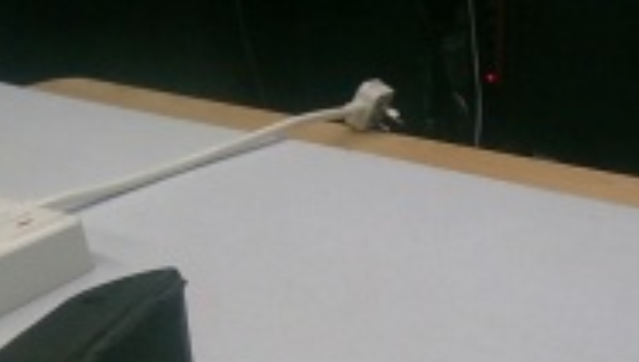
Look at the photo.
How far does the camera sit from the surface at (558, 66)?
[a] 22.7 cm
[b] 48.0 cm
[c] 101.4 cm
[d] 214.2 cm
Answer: d
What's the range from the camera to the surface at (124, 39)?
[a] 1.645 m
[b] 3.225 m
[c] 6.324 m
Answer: a
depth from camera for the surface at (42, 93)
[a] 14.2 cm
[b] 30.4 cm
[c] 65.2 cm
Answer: c
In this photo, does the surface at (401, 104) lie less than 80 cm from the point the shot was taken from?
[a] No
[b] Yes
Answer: a
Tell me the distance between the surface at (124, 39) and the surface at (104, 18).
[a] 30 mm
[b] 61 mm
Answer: b
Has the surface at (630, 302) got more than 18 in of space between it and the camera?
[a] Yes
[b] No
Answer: b
